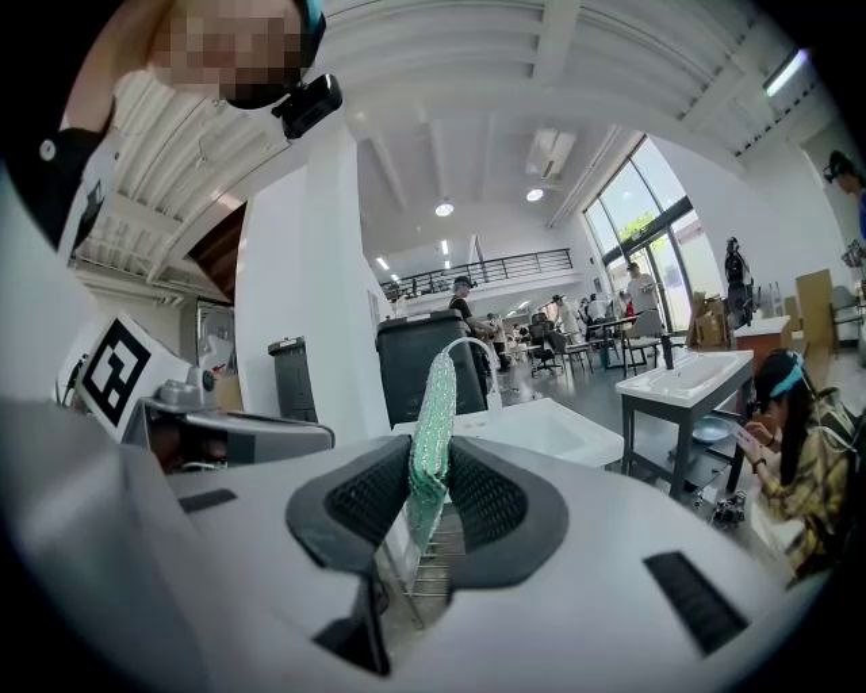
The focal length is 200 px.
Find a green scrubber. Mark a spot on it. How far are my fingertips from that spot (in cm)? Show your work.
Where the fingertips would meet: at (418, 435), depth ~ 10.7 cm
Green scrubber: at (435, 414), depth ~ 10.8 cm
Forward = object depth - fingertip depth = 10.8 - 10.7 = 0.1 cm
Right of the fingertips ~ 0.9 cm
Down from the fingertips ~ -1.2 cm
Total distance = sqrt(forward**2 + right**2 + down**2) = sqrt(0.1**2 + 0.9**2 + (-1.2)**2) = 1.5 cm
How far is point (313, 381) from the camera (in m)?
0.74
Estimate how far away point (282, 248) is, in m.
1.20
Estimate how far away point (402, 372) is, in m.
1.12
